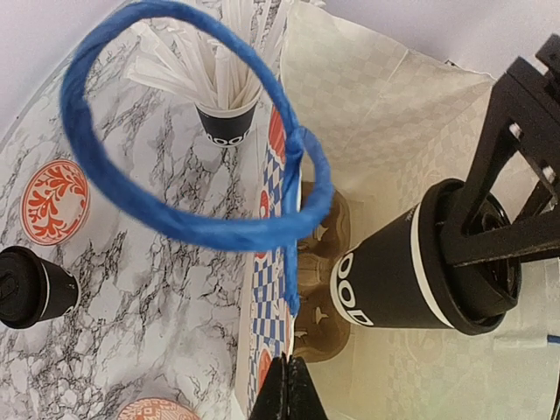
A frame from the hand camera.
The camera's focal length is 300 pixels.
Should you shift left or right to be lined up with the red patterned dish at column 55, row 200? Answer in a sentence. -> The red patterned dish at column 55, row 200 lies to the gripper's left.
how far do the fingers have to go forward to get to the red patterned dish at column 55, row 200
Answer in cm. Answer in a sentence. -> To be level with the red patterned dish at column 55, row 200, the gripper must still advance 24.7cm.
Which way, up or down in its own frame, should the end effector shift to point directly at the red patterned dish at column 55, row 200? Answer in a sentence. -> In the gripper's own frame, pointing straight at the red patterned dish at column 55, row 200 requires the gripper to move down.
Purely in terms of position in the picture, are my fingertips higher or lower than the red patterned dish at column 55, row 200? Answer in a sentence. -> In the picture, the fingertips appear lower than the red patterned dish at column 55, row 200.
